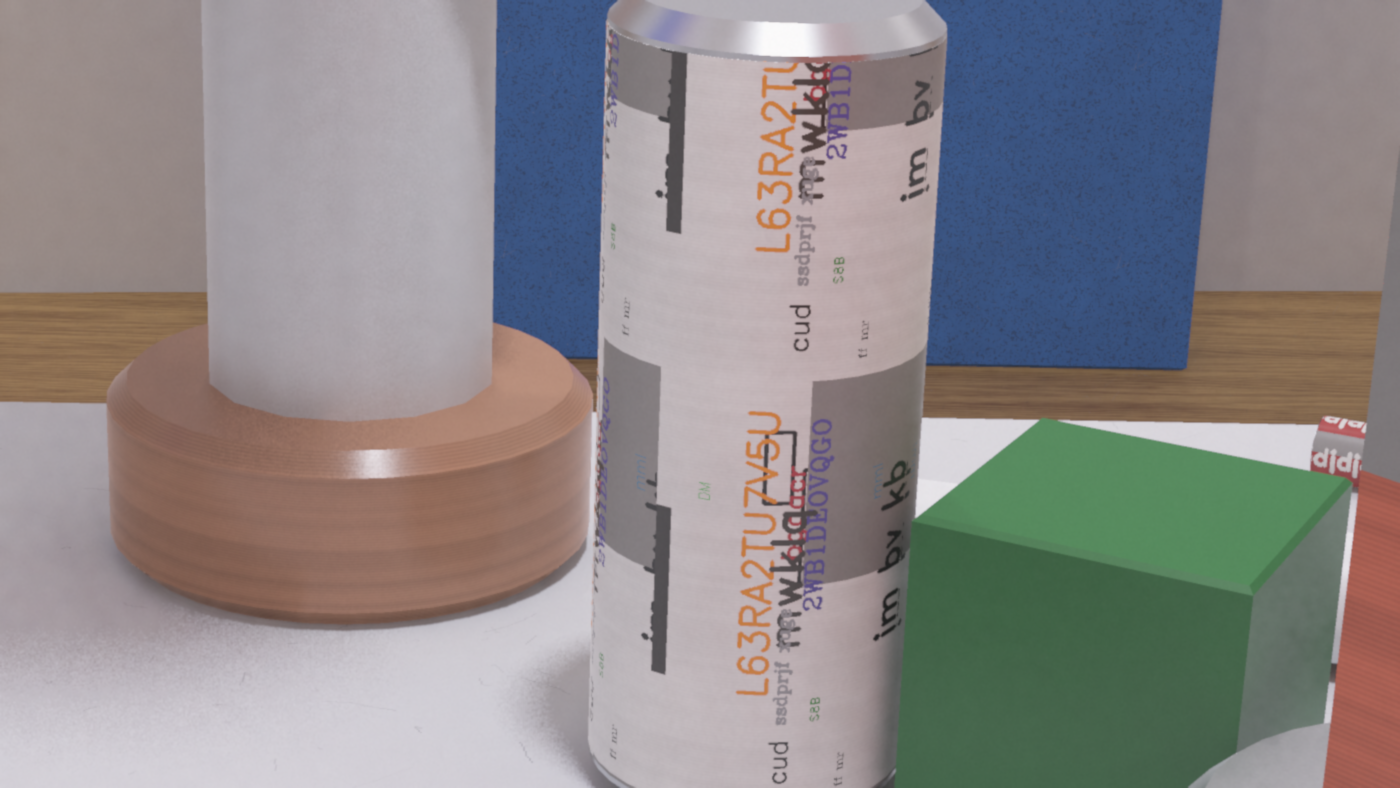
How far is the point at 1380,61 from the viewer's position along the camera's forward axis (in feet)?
9.40

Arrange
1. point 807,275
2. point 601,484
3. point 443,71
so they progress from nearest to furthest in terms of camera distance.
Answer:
point 807,275 → point 601,484 → point 443,71

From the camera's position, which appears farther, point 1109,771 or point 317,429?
point 317,429

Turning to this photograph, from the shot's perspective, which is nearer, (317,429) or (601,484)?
(601,484)

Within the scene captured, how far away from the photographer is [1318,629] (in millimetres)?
473

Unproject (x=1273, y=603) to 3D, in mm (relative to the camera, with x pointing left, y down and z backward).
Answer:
(-88, 32, -441)

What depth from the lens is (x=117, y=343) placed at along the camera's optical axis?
264.2 centimetres

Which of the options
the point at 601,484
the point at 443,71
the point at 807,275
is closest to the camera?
the point at 807,275

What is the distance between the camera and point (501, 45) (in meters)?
2.54

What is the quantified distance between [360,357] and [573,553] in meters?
0.06

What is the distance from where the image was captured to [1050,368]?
2.67 m

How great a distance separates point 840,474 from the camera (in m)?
0.45

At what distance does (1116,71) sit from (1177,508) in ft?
7.09

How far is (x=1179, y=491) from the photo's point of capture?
466 mm

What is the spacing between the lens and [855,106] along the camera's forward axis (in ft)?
1.40

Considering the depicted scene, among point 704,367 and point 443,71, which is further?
point 443,71

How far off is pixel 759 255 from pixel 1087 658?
8.1 cm

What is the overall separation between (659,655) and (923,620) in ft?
0.14

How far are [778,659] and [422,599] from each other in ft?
0.35

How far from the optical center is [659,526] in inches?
17.78

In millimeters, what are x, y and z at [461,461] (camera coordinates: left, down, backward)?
(45, 13, -534)

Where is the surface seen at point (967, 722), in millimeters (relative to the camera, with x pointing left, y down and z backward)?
(-43, 53, -458)

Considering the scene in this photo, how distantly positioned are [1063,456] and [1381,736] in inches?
11.11
